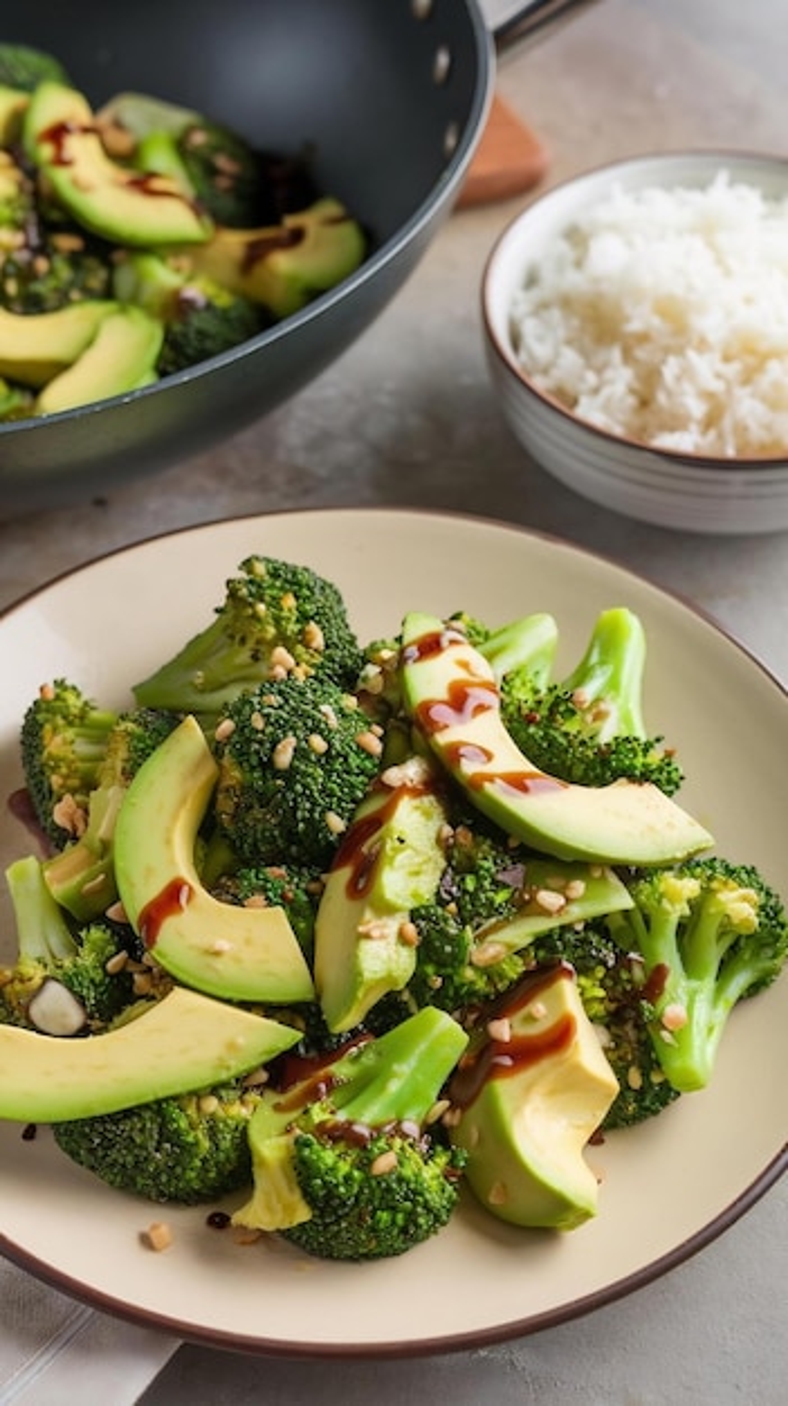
I'm wondering whether the broccoli floret located at [360, 1146] is less wide than 7.3 cm. Answer yes or no. yes
Distance of the avocado slice located at [515, 778] relative to the broccoli floret located at [360, 1146]? (in cm) 10.9
What's the distance to the broccoli floret located at [360, 1146] from the camera position? (in cm) 60.0
What's the z-distance of the avocado slice located at [515, 778] from the camera? (in cm) 65.3
